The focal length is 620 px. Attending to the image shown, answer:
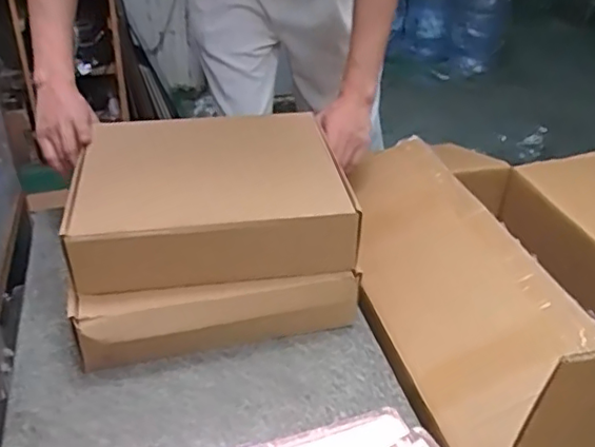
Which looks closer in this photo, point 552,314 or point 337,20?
point 552,314

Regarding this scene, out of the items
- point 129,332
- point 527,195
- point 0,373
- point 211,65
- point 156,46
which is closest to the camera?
point 0,373

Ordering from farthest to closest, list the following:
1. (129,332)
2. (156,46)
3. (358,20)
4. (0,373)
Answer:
(156,46), (358,20), (129,332), (0,373)

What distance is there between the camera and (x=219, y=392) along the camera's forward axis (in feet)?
2.24

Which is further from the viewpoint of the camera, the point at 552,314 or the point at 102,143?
the point at 102,143

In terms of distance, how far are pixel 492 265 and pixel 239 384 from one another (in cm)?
34.7

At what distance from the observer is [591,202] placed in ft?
3.32

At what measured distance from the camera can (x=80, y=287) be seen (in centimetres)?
69.0

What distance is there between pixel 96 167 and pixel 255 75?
22.15 inches

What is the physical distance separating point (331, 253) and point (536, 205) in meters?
0.54

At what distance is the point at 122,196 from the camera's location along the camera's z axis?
770 millimetres

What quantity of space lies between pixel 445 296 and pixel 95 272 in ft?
1.41

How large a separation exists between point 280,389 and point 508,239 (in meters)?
0.35

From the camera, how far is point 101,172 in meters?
0.78

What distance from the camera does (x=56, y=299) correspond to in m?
0.79

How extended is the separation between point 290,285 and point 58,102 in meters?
0.45

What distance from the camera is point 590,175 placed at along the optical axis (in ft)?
3.43

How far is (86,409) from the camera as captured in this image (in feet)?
2.16

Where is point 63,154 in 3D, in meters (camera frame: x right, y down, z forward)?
(-0.319, -0.094, 0.854)

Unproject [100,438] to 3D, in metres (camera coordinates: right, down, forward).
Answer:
(-0.198, 0.215, 0.629)

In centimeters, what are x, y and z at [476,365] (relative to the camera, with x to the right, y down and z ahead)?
(20.0, 15.8, 69.7)

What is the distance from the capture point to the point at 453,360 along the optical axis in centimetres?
71.9

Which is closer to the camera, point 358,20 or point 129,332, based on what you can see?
point 129,332
